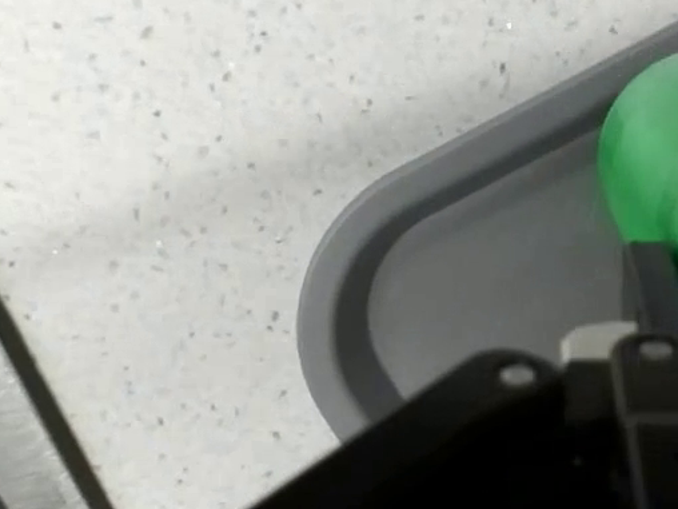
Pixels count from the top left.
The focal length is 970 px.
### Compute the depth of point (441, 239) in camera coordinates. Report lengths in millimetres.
299 mm

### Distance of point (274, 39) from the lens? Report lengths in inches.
11.2 in

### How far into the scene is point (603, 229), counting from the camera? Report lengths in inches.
11.6 in

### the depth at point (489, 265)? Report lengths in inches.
11.8 in

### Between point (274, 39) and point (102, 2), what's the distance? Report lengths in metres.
0.048 m

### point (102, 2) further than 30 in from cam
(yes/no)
no

